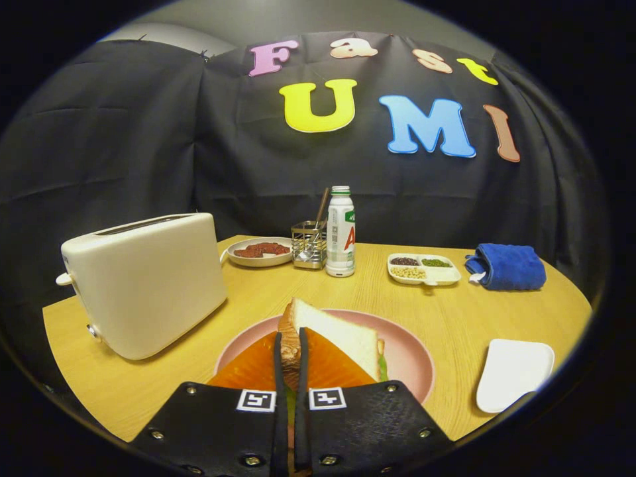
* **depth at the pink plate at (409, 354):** 17.8cm
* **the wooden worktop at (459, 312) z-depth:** 26.8cm
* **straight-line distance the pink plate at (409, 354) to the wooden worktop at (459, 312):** 16.1cm
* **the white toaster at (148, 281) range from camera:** 17.0cm
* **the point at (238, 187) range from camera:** 78.4cm
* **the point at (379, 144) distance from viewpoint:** 63.7cm
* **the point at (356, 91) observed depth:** 59.3cm
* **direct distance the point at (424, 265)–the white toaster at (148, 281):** 49.3cm
